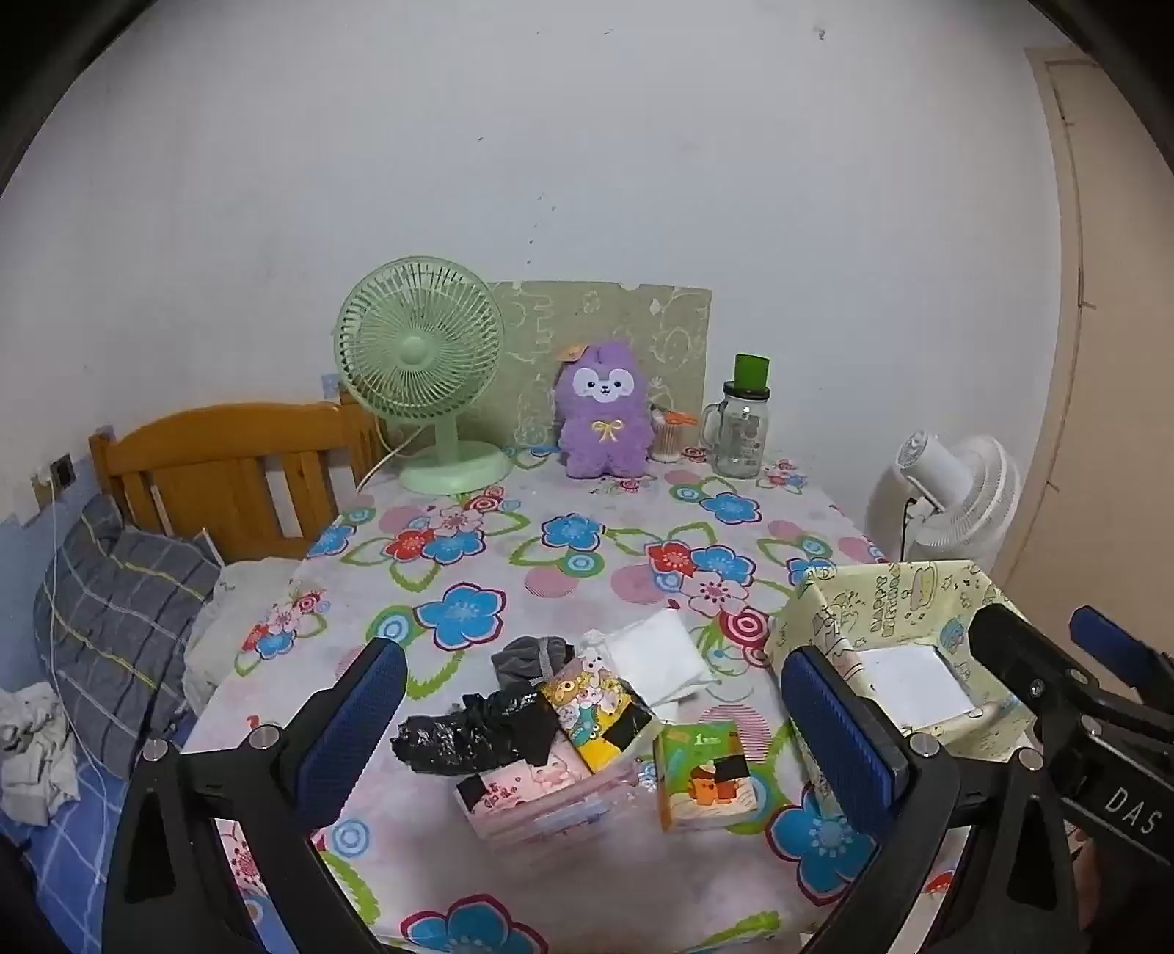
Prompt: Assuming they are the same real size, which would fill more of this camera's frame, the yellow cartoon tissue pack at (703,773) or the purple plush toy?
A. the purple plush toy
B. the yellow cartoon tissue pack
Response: B

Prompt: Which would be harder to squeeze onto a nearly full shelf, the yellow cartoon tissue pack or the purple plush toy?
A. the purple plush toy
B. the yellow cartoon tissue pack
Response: A

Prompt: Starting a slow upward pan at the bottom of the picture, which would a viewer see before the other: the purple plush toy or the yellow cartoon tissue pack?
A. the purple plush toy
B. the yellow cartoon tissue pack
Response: B

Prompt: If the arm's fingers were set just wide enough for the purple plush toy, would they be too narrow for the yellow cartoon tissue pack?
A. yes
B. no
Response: B

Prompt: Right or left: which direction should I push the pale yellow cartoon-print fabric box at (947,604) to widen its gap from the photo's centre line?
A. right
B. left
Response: A

